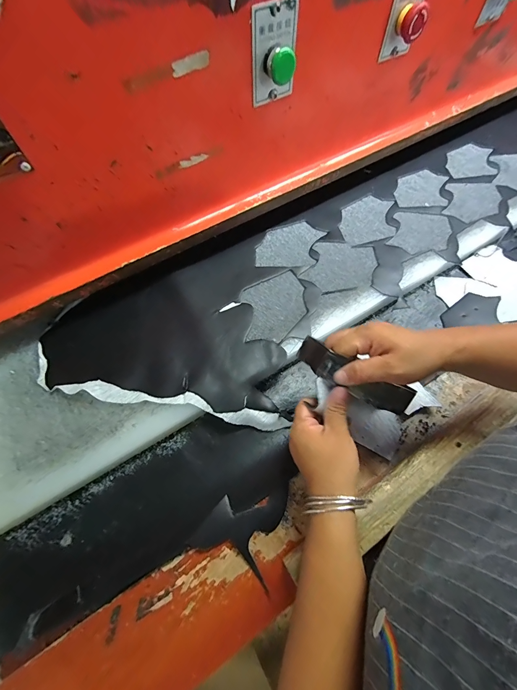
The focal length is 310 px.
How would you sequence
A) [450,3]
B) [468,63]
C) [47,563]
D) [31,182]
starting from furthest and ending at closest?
[468,63], [450,3], [47,563], [31,182]

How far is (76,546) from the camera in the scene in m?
0.366

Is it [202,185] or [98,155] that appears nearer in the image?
[98,155]

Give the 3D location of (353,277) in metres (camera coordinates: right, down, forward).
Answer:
(0.159, -0.112, 0.513)

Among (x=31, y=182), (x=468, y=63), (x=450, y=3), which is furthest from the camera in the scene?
(x=468, y=63)

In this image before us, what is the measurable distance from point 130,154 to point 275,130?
20.9 centimetres

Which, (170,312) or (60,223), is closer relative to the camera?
(60,223)

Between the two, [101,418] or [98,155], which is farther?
[101,418]

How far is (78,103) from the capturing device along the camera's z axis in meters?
0.292

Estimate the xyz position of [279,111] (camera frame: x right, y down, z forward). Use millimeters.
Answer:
(29, -318, 416)

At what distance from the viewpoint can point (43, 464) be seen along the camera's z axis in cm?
38.0

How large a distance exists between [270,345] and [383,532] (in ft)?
0.870

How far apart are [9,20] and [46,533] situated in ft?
1.655

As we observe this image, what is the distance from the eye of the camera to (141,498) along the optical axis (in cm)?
39.4

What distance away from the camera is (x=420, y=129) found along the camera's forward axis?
1.948ft

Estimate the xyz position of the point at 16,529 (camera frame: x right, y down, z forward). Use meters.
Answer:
(-0.300, 0.228, 0.378)

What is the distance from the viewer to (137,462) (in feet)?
1.368

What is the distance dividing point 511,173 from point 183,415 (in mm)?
799

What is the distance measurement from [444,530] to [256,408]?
261 mm

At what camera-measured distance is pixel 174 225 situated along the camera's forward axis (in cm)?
45.5

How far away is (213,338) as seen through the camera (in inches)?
17.98

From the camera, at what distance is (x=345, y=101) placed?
0.472m

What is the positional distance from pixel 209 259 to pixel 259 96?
238 mm
